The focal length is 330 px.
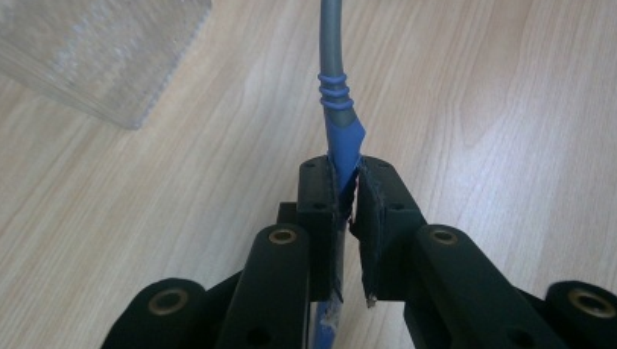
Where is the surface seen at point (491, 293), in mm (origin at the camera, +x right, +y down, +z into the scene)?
(31, 20, 56)

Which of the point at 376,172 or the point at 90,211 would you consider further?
the point at 90,211

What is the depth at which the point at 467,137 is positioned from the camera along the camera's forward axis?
0.579 feet

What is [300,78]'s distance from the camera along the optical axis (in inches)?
7.66

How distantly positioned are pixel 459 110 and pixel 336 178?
0.367ft

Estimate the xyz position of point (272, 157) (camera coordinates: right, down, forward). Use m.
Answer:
(-0.020, -0.010, 0.183)

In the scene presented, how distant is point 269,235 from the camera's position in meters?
0.074

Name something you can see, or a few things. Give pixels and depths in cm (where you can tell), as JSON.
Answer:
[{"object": "grey shaft", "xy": [332, 38], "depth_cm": 8.7}, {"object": "clear box", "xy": [88, 44]}, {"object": "blue handle", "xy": [341, 141], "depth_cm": 9.8}]

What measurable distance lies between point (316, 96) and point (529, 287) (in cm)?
14.5

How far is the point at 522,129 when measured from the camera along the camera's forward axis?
17.5 cm

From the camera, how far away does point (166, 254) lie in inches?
6.82

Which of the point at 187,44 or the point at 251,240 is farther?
the point at 187,44

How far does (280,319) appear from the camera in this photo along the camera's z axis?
5.2cm

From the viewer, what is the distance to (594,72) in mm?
181

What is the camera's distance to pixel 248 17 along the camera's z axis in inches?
8.28

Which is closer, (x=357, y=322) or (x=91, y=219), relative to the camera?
(x=357, y=322)

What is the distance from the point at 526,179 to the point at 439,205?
0.047 m

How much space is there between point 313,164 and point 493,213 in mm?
111
